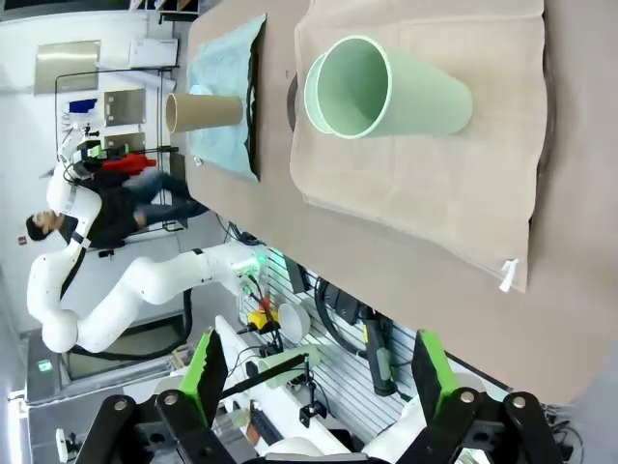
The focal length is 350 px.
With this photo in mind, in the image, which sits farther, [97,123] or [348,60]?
[97,123]

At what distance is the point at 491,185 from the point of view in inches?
13.02

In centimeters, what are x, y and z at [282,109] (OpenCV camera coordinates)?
(-5.8, -24.3, 61.9)

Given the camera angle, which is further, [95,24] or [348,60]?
[95,24]

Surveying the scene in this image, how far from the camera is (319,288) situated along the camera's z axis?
85.9 cm

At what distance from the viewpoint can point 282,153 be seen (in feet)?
2.129

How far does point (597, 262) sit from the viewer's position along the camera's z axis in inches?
10.27

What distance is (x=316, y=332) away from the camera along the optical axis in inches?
37.00

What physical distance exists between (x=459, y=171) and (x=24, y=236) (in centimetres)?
480.5

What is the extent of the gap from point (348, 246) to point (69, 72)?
14.152 ft

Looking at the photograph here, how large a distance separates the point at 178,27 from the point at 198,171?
139.12 inches

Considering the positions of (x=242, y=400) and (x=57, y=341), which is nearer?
(x=57, y=341)

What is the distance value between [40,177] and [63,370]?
258.7 cm

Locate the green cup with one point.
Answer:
[385,88]

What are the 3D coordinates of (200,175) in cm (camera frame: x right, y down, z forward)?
(-34.9, -20.0, 103.0)

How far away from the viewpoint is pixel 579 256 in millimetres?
276

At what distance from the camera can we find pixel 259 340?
124.5 centimetres

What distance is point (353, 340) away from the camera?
817 millimetres
